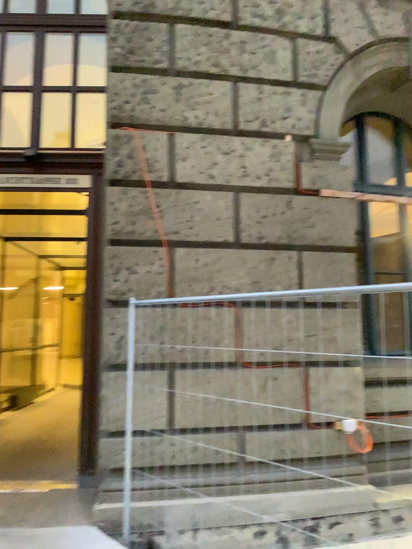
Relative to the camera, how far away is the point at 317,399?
151 inches

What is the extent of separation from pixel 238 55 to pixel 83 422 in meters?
3.55

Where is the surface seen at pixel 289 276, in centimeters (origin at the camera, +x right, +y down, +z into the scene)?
(73, 7, 396)

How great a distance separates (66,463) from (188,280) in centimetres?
237

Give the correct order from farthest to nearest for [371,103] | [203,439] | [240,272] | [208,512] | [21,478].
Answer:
[371,103] → [21,478] → [240,272] → [203,439] → [208,512]

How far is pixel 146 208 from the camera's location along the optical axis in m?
3.83

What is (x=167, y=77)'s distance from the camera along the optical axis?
13.2 feet

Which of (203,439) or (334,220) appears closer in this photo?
(203,439)

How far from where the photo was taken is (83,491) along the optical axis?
3.89 meters

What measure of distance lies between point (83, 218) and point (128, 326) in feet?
5.45

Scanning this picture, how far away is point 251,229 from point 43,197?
2.16 m

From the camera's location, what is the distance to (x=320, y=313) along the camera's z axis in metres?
3.92

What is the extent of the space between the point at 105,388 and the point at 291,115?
3079mm

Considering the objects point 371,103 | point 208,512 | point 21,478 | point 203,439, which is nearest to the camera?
point 208,512

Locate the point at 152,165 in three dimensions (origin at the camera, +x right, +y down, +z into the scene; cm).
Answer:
(-45, -88, 390)

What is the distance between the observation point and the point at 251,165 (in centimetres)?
405

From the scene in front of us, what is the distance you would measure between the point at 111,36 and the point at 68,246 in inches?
79.7

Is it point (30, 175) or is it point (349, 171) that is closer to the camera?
point (349, 171)

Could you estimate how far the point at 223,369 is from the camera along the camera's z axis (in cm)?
361

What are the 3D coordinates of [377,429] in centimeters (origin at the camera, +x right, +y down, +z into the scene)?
(153, 142, 405)

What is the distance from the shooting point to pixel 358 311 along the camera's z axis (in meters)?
3.92

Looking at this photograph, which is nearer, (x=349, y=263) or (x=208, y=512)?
(x=208, y=512)

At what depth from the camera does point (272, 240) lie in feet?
13.1
